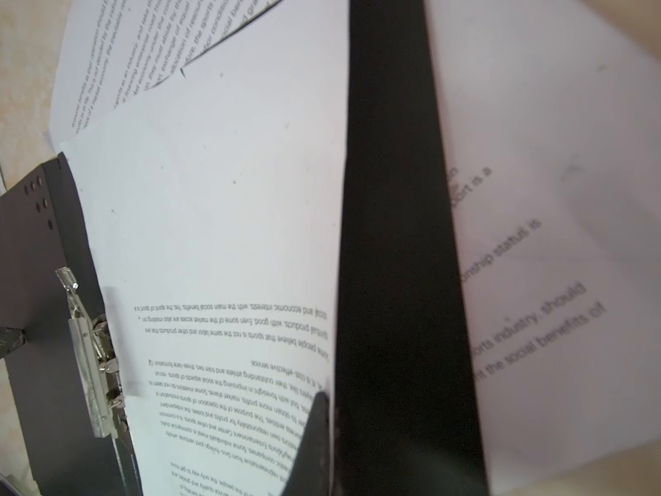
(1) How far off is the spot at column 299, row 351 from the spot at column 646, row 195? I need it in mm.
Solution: 112
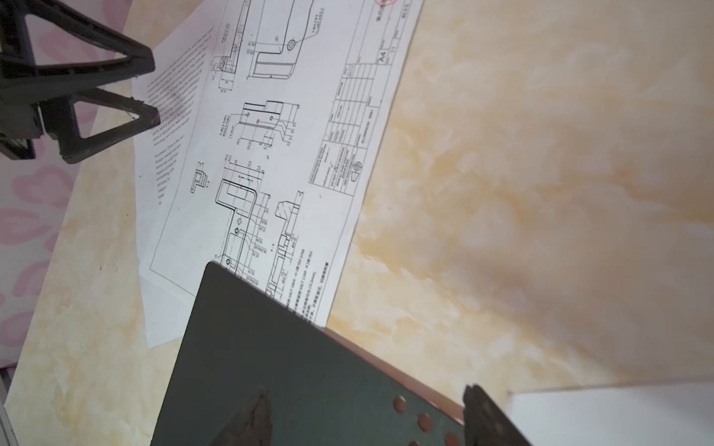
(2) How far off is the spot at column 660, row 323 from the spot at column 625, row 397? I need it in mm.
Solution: 32
